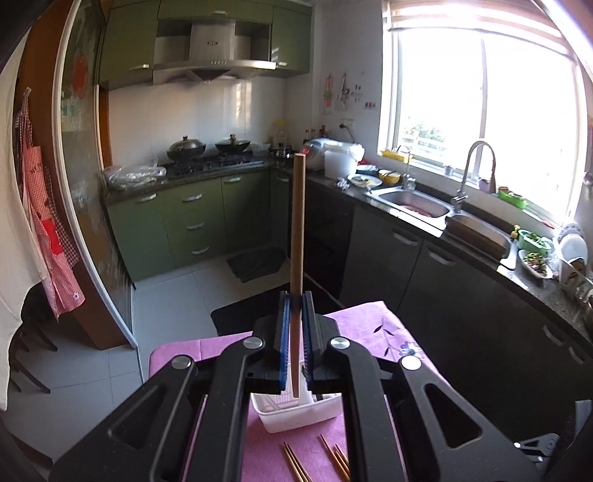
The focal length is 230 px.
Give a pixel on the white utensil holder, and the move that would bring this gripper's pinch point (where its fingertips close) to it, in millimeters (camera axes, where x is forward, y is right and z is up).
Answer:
(297, 413), offset (96, 4, -179)

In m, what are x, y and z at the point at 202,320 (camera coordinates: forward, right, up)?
(1.345, -0.602, -0.508)

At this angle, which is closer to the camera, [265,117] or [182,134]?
[182,134]

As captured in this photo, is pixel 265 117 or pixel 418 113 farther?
pixel 265 117

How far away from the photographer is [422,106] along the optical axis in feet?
3.827

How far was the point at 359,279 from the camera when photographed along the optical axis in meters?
1.213

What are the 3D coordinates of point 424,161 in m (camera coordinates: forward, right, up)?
(1.304, 0.893, 0.558)

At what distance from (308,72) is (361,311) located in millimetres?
2036

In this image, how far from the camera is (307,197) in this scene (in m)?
1.420

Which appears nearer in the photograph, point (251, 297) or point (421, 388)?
point (421, 388)

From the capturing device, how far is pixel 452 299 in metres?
0.730

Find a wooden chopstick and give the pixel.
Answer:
[298,223]

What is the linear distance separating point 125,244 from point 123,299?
0.414m

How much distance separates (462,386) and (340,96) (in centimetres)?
211.2

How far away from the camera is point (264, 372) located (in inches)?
2.67

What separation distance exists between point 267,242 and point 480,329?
176.8 cm

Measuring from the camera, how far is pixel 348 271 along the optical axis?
127.7 centimetres

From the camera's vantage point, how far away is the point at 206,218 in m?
1.627

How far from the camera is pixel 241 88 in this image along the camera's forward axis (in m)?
1.758
